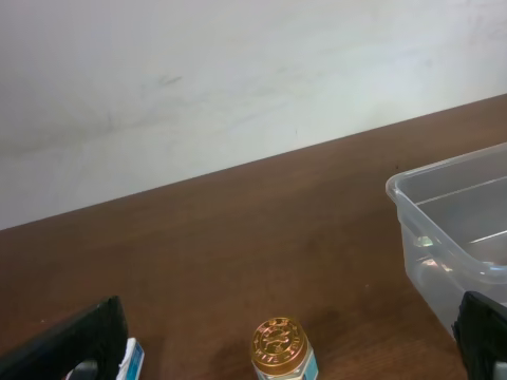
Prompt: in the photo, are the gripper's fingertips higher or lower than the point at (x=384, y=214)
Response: The gripper's fingertips are lower in the photo.

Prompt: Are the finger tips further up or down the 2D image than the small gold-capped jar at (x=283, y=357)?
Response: In the 2D image, the finger tips appear further up.

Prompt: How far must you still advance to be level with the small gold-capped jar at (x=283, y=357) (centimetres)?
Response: 7.7 centimetres more.

